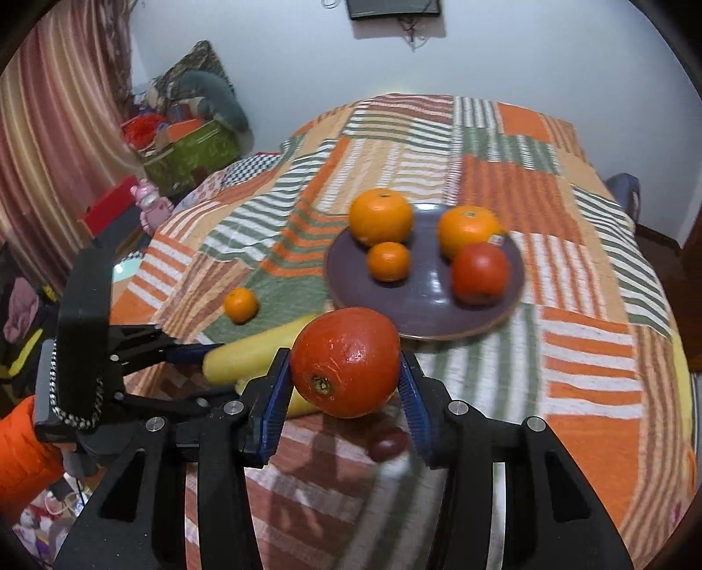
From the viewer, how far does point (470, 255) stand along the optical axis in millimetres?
189

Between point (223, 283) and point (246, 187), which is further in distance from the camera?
point (246, 187)

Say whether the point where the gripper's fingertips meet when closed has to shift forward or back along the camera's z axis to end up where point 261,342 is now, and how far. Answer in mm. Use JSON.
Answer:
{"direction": "forward", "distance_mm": 65}

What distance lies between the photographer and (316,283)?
267mm

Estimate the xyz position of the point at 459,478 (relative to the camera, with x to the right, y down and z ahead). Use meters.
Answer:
(0.026, 0.042, 0.046)

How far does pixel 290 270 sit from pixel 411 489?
0.241 meters

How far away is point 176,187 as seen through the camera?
49.19 inches

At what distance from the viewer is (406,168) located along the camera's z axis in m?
0.382

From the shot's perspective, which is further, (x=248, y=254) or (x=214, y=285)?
(x=248, y=254)

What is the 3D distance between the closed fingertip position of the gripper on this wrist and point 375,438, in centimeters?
5.7

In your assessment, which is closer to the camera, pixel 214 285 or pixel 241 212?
pixel 214 285

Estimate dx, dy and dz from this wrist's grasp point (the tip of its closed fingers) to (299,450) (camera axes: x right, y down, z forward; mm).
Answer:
(-29, 68, 26)

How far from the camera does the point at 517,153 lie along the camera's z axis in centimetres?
35.7

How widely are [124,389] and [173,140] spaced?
1.393 metres

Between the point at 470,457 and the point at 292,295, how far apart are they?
22.8 cm

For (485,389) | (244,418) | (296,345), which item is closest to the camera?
(244,418)

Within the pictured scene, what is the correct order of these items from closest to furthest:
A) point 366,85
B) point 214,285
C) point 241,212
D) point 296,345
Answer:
point 296,345 → point 214,285 → point 241,212 → point 366,85

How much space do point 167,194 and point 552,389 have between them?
70.57 inches

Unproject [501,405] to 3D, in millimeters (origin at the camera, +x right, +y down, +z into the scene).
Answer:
(105, 76, 146)

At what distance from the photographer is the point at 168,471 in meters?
0.049

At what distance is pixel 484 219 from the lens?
0.213m

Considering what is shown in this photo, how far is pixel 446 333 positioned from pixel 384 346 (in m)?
0.103

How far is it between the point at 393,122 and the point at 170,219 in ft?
1.400

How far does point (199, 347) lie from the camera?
0.205 meters

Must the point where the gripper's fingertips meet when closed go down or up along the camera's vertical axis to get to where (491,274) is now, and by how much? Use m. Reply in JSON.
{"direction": "up", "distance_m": 0.049}

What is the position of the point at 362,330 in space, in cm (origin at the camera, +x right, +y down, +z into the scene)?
(0.7, 1.5, 10.2)

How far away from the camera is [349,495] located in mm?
127
